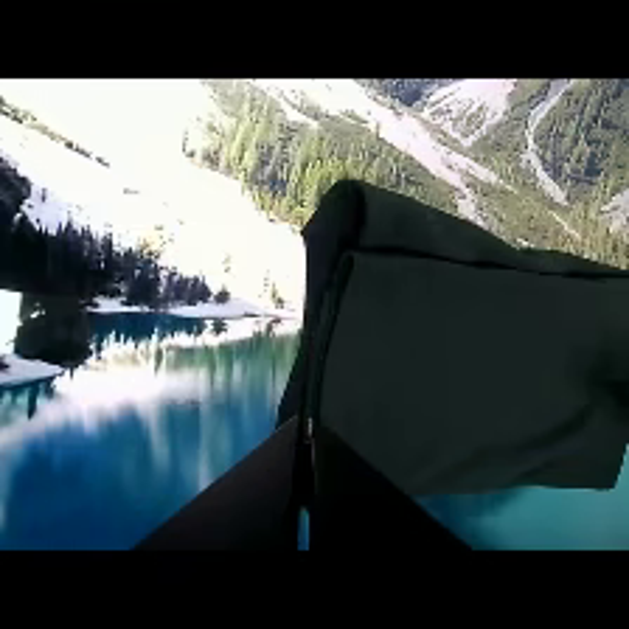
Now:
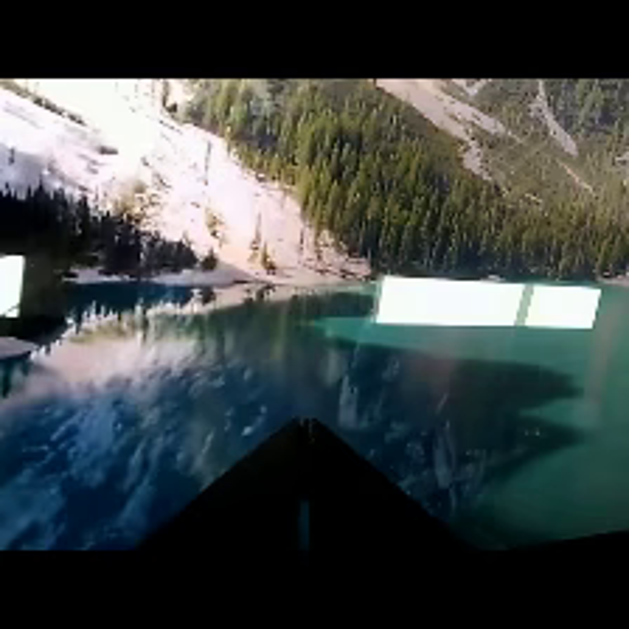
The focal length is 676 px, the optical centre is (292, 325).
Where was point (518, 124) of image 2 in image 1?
[509, 174]
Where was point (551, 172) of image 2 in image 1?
[541, 219]
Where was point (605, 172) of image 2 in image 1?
[590, 220]
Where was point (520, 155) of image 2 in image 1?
[512, 203]
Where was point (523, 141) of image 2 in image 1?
[515, 190]
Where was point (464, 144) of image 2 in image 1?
[460, 192]
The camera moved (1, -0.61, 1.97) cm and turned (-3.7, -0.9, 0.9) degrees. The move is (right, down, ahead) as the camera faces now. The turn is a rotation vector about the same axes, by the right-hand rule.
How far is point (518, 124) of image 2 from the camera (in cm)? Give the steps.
In image 1: (509, 174)
Lens distortion: small
With the camera's turn undone = (509, 174) rotated by (3.7, 0.9, -0.9) degrees = (522, 123)
Parallax in x = 522 - 518 = 4 px, too small to triangulate
Estimated depth ≈ 48.4 cm
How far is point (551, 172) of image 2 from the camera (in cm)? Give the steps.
In image 1: (541, 219)
Lens distortion: small
With the camera's turn undone = (541, 219) rotated by (3.7, 0.9, -0.9) degrees = (554, 169)
Parallax in x = 554 - 551 = 3 px, too small to triangulate
Estimated depth ≈ 50.6 cm
